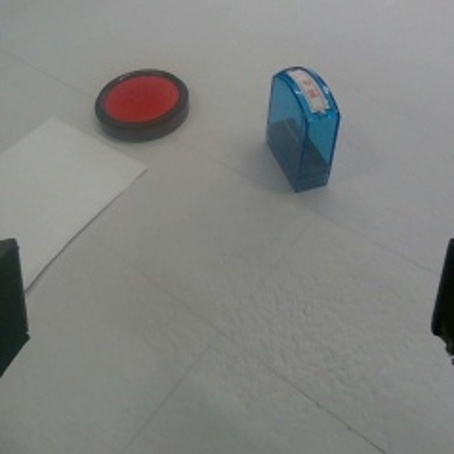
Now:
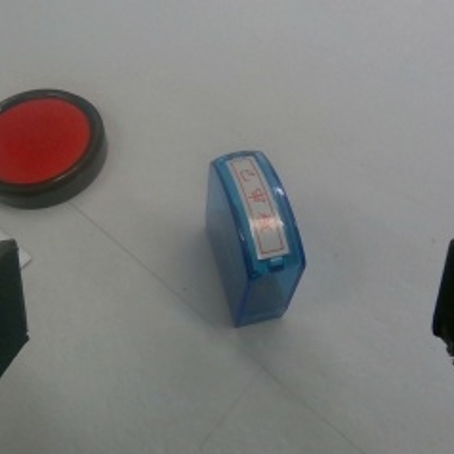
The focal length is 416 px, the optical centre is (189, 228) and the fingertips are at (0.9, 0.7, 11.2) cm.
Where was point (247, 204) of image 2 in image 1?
[301, 86]
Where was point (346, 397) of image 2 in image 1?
[377, 224]
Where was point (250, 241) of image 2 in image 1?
[305, 103]
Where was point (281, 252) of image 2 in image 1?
[325, 108]
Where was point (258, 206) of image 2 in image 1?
[308, 87]
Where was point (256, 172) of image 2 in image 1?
[305, 74]
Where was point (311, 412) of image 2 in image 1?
[355, 234]
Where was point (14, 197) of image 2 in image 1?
[132, 131]
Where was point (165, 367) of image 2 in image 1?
[249, 217]
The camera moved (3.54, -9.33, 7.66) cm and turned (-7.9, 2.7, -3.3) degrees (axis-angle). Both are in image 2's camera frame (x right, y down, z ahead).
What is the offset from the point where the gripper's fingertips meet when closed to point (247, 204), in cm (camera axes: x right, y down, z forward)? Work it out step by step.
Same point in image 1: (301, 86)
Lens distortion: small
Without the rotation = (301, 86) rotated by (7.9, -2.7, 3.3) degrees = (296, 27)
Shift in y = 27 - 204 = -177 px
Pixels from centre = 27 - 228 = -201 px
Depth = (focal length · move down - pixels from centre · move ahead) / shift = (416 · (-9.33) - (-201) · 7.66) / (-177) = (-3881.28 - (-1539.66)) / (-177) = -2341.62 / (-177) = 13.2 cm
Right of the camera = (x - centre x) · depth / focal length = (247 - 189) · 13.2 / 416 = 1.8 cm
Down from the camera = (y - centre y) · depth / focal length = (204 - 228) · 13.2 / 416 = -0.8 cm
From the fingertips = (right, down, depth) - fingertips = (1.8, -0.8, 13.2) - (0.9, 0.7, 11.2) = (0.9, -1.5, 2.0) cm
Between the fingers? no
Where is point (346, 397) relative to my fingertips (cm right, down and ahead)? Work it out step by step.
Same point in image 1: (377, 224)
Lens distortion: small
Without the rotation = (377, 224) rotated by (7.9, -2.7, 3.3) degrees = (357, 177)
Shift in y = 177 - 397 = -220 px
Pixels from centre = 177 - 228 = -51 px
Depth = (focal length · move down - pixels from centre · move ahead) / shift = (416 · (-9.33) - (-51) · 7.66) / (-220) = (-3881.28 - (-390.66)) / (-220) = -3490.62 / (-220) = 15.9 cm
Right of the camera = (x - centre x) · depth / focal length = (346 - 189) · 15.9 / 416 = 6.0 cm
Down from the camera = (y - centre y) · depth / focal length = (397 - 228) · 15.9 / 416 = 6.5 cm
From the fingertips = (right, down, depth) - fingertips = (6.0, 6.5, 15.9) - (0.9, 0.7, 11.2) = (5.1, 5.8, 4.7) cm
Between the fingers? no
